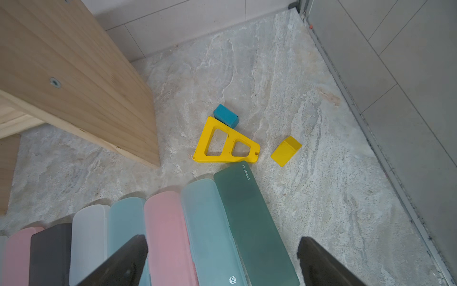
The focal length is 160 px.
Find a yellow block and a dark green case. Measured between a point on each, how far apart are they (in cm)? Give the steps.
Yellow block: pixel (286, 150), depth ≈ 30.0 cm
Dark green case: pixel (249, 223), depth ≈ 27.5 cm
Offset in the image plane ≈ 13.7 cm
Depth offset = 30.0 - 27.5 = 2.5 cm
Distance = √(offset in the image plane² + depth offset²) = √(13.7² + 2.5²) = 13.9 cm
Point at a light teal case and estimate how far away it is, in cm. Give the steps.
Location: (210, 223)
Edges: (189, 243), (230, 230)
Apparent span = √((230 - 189)² + (243 - 230)²) = 43 px
Physical span ≈ 7.7 cm
Distance from the camera = focal length · physical span / apparent span = 160 · 7.7 / 43 = 28.7 cm
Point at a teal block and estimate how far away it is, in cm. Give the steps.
Location: (225, 115)
Edges: (215, 109), (237, 124)
Apparent span = √((237 - 215)² + (124 - 109)²) = 27 px
Physical span ≈ 5.6 cm
Distance from the camera = focal length · physical span / apparent span = 160 · 5.6 / 27 = 33.2 cm
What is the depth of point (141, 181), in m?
0.349
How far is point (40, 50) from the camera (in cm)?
15.7
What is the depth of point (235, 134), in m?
0.332
